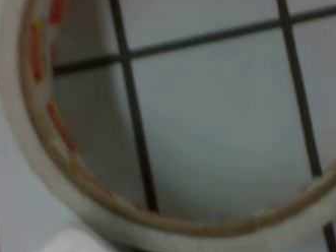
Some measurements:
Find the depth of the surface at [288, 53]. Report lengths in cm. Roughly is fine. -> I'd say 18 centimeters.
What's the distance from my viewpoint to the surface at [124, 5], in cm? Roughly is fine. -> It's about 19 centimeters away.
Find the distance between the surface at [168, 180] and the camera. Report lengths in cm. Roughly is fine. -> Roughly 18 centimeters from the viewpoint.
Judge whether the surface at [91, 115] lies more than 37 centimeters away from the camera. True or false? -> false
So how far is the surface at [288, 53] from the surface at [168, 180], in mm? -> They're about 52 millimeters apart.
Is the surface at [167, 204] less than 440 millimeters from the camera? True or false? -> true
